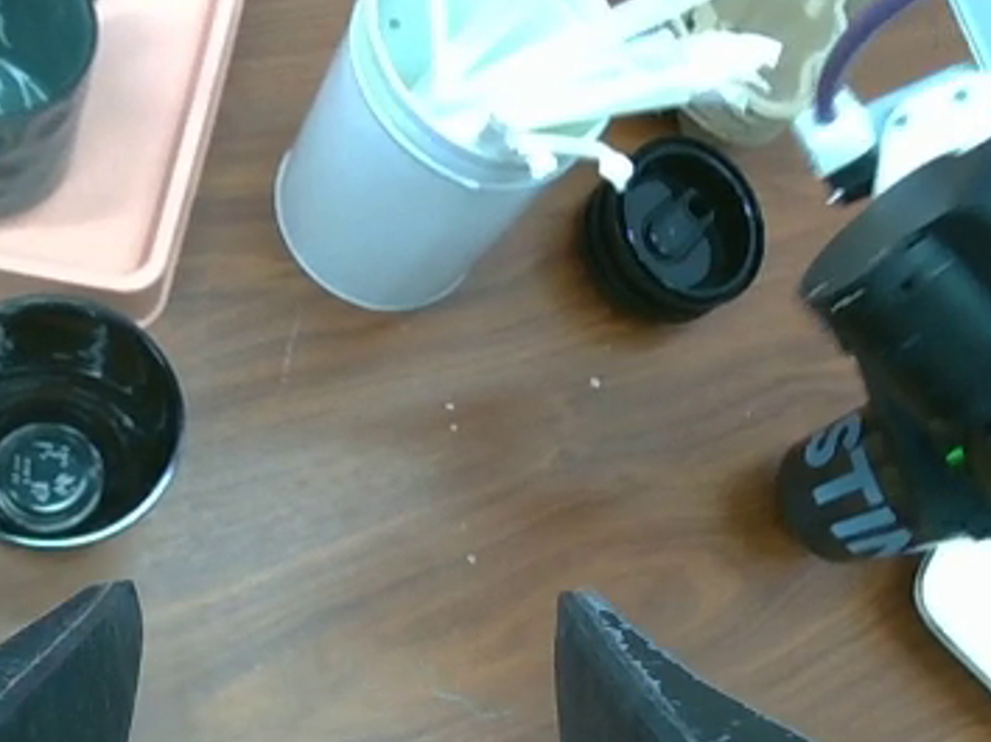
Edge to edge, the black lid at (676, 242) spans 10 centimeters.
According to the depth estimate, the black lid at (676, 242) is 56 centimeters from the camera.
